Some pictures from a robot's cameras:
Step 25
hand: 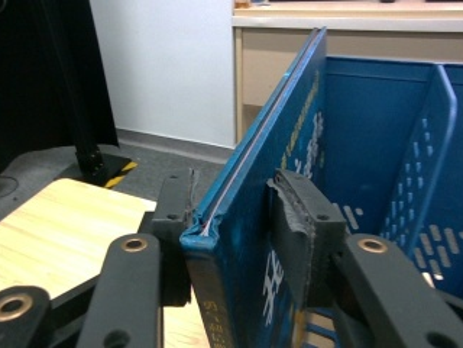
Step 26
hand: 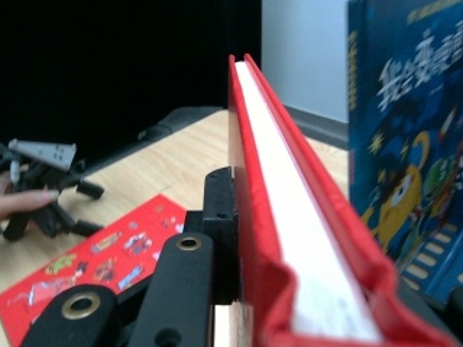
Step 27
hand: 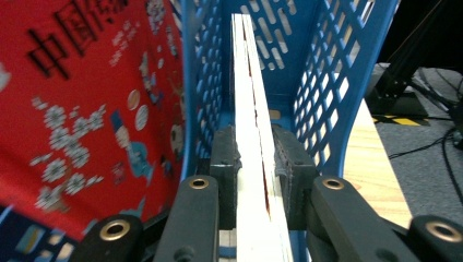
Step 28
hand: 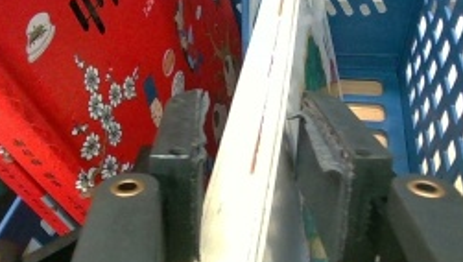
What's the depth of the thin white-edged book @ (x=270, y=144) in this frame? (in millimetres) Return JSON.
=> {"answer_mm": 88}
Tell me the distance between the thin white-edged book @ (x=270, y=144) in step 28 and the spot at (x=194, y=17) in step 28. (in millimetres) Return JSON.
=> {"answer_mm": 110}
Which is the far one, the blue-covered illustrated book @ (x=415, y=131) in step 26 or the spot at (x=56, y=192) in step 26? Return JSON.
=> {"answer": "spot at (x=56, y=192) in step 26"}
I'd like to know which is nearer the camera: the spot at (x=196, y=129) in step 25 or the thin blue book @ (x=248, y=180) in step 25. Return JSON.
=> {"answer": "thin blue book @ (x=248, y=180) in step 25"}
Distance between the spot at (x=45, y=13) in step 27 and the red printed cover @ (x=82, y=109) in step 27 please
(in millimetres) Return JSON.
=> {"answer_mm": 33}
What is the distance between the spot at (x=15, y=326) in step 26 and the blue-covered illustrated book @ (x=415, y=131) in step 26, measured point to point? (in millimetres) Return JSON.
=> {"answer_mm": 434}
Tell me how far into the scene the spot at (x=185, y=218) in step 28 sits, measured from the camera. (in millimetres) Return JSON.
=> {"answer_mm": 71}
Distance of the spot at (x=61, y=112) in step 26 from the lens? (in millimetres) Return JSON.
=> {"answer_mm": 1396}
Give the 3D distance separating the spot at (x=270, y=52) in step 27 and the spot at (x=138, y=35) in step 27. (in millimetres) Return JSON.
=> {"answer_mm": 141}
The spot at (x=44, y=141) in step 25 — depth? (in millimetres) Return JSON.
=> {"answer_mm": 1582}
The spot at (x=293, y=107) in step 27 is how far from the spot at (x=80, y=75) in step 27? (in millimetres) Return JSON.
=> {"answer_mm": 212}
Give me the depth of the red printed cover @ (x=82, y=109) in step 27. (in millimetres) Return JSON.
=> {"answer_mm": 89}
